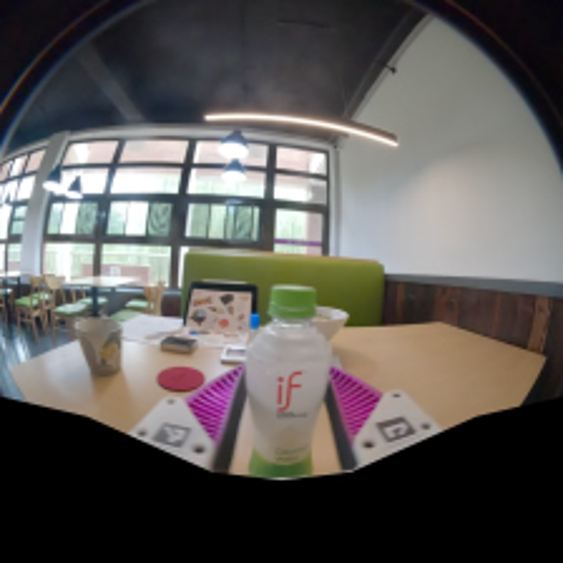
**Question:** For my depth test, please say which of point column 111, row 209 and point column 139, row 305 is the farther object.
**Answer:** Point column 111, row 209 is more distant.

**Question:** For my depth test, please say which of point column 142, row 390 and point column 265, row 466 is the farther object.
**Answer:** Point column 142, row 390 is more distant.

**Question:** For my depth test, please say which of point column 134, row 302 and point column 383, row 315 is the farther object.
**Answer:** Point column 134, row 302 is more distant.

**Question:** Let me know the depth of point column 353, row 111. (Unit: meters)
**Answer:** Somewhere near 2.12 m.

